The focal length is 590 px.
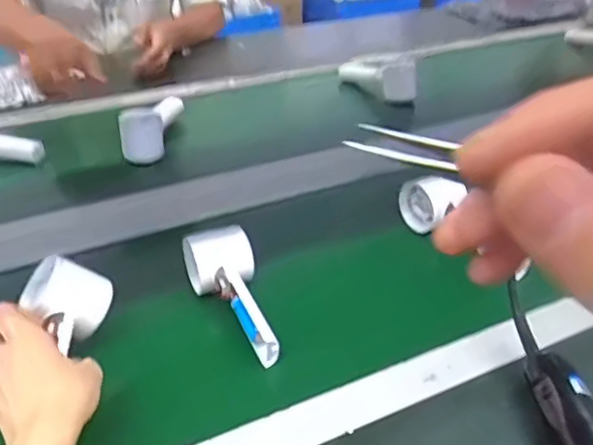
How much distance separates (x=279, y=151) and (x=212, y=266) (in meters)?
0.61

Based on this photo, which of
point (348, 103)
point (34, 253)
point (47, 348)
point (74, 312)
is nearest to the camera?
point (47, 348)

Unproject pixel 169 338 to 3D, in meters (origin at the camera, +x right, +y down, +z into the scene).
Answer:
(-0.119, 0.108, 0.556)

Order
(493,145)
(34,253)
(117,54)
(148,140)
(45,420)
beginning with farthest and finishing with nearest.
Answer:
(117,54) → (148,140) → (34,253) → (45,420) → (493,145)

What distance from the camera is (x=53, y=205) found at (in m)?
0.89

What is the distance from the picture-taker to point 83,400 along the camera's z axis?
39.8 cm

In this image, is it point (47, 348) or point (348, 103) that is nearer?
point (47, 348)

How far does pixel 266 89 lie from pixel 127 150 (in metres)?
0.38

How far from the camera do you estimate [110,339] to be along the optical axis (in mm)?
551

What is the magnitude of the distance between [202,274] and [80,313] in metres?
0.12

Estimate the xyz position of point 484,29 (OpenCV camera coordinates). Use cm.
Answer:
(44.8, -46.0, 141.8)

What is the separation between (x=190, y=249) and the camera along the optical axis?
0.57 meters

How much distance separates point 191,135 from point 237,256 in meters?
0.63

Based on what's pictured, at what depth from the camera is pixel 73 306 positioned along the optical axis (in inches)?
19.51

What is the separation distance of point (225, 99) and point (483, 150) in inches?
41.06

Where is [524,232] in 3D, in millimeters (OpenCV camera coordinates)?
(47, 2, 122)

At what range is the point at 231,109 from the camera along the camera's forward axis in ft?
3.72

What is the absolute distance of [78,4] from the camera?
1186 millimetres

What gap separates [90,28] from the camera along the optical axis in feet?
4.00

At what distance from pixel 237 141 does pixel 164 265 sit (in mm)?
516

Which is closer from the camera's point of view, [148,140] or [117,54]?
[148,140]

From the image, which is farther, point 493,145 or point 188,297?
point 188,297

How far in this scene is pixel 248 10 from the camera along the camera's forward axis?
2.67 metres
